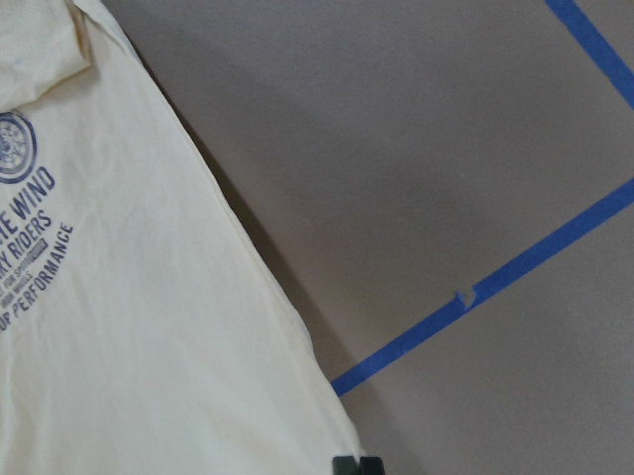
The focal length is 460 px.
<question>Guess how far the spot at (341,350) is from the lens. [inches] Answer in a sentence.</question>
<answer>Measured from the camera, the spot at (341,350) is 10.6 in away.</answer>
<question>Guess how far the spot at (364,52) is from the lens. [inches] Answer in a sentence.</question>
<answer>Measured from the camera, the spot at (364,52) is 9.9 in away.</answer>
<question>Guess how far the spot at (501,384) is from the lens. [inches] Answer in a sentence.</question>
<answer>Measured from the camera, the spot at (501,384) is 9.8 in away.</answer>
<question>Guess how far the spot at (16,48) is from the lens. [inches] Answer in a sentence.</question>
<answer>Measured from the camera, the spot at (16,48) is 11.7 in away.</answer>
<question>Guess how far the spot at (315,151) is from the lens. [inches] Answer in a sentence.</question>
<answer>Measured from the camera, the spot at (315,151) is 10.3 in away.</answer>
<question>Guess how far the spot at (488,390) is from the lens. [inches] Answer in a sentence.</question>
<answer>Measured from the camera, the spot at (488,390) is 9.9 in away.</answer>
